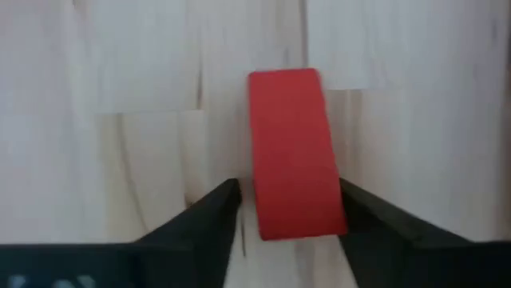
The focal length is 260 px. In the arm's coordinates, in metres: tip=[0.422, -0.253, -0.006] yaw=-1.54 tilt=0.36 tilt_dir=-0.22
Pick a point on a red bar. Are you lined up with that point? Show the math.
Red bar: pixel (293, 152)
Where the gripper would land: (284, 190)
Error right in the picture ~ -0.003 m
Error up in the picture ~ 0.017 m
Picture right, in the arm's axes = (cos(yaw), sin(yaw)) = (cos(-1.54), sin(-1.54)) = (0.031, -1.000)
Picture up, in the arm's axes = (-sin(yaw), cos(yaw)) = (1.000, 0.031)
Move = error right * picture right + error up * picture up = -0.003 * (0.031, -1.000) + 0.017 * (1.000, 0.031) = (0.017, 0.004) m
Target = tip + move = (0.422, -0.253) + (0.017, 0.004) = (0.439, -0.249) m
Distance to move = sqrt(0.017**2 + 0.004**2) = 0.017 m
Lined up (within 0.02 m)? 0.017 < 0.02, so yes
